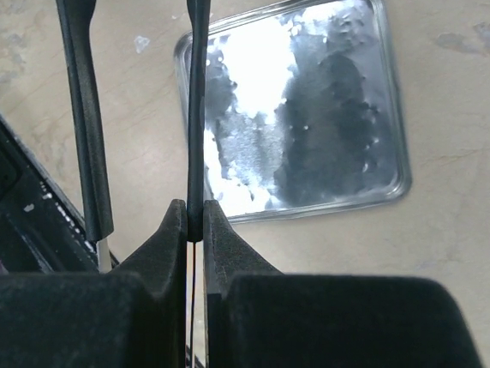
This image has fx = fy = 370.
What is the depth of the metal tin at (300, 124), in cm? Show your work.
True size: about 19.2 cm
Edge pixels: (283, 2), (313, 213)
Apparent size = sqrt((313 - 283)^2 + (213 - 2)^2) = 213 px
Depth = focal length * true size / apparent size = 370 * 19.2 / 213 = 33.4 cm
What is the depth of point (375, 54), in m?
0.313
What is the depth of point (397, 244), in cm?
32.6
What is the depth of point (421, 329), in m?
0.031
